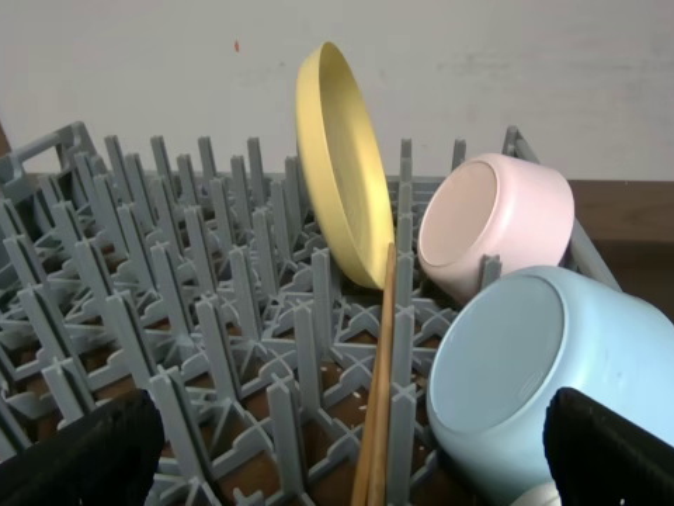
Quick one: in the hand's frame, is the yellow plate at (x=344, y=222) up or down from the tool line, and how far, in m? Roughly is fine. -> Down by 0.03 metres
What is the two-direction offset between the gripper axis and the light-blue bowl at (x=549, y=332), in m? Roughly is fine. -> Right by 0.08 metres / down by 0.04 metres
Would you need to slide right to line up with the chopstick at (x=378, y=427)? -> Yes
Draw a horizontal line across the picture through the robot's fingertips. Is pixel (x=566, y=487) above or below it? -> Below
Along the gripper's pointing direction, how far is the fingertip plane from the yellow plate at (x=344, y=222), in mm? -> 178 millimetres
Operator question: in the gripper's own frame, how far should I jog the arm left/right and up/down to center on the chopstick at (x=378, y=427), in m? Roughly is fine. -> Right by 0.02 metres / down by 0.10 metres
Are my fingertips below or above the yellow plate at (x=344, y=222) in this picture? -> Below
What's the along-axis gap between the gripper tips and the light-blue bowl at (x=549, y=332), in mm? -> 80 millimetres
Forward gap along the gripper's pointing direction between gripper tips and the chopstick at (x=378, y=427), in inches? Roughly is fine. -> 3 inches
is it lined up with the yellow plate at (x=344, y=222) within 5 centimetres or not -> Yes
